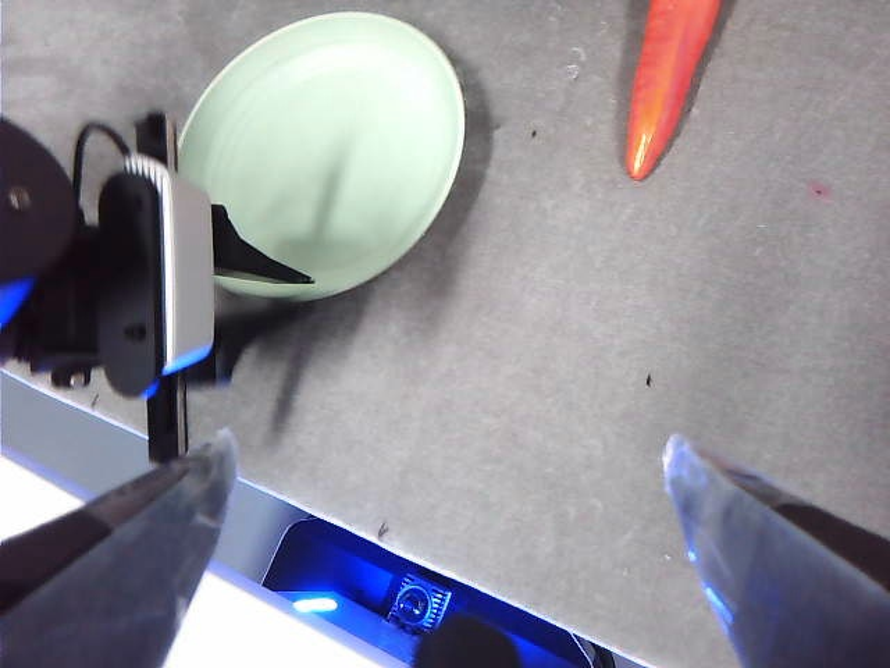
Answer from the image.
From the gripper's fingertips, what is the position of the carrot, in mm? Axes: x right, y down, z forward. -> (120, -192, 206)
